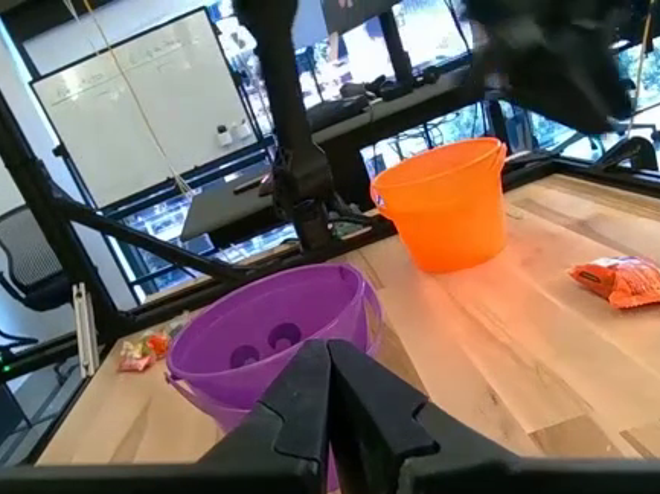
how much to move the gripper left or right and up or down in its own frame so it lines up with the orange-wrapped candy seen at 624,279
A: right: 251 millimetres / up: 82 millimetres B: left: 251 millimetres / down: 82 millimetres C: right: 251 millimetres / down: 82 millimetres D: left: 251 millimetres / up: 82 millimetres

C: right: 251 millimetres / down: 82 millimetres

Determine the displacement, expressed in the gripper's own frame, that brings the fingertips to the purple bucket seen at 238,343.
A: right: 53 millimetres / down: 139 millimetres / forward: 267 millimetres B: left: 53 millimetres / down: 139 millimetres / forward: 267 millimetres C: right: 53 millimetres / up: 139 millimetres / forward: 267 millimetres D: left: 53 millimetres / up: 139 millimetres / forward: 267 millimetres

B: left: 53 millimetres / down: 139 millimetres / forward: 267 millimetres

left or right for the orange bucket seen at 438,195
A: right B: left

A: right

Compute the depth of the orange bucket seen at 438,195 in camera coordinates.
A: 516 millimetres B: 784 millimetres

A: 516 millimetres

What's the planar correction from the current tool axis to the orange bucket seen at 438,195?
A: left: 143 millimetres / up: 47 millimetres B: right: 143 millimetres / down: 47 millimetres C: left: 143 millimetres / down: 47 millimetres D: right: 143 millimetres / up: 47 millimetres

B: right: 143 millimetres / down: 47 millimetres

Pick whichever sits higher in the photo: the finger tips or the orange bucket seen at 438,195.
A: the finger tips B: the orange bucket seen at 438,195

B: the orange bucket seen at 438,195

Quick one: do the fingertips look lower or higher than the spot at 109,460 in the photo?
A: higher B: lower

A: higher

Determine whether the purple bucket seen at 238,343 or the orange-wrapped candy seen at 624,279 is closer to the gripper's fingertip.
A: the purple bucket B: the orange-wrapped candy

A: the purple bucket

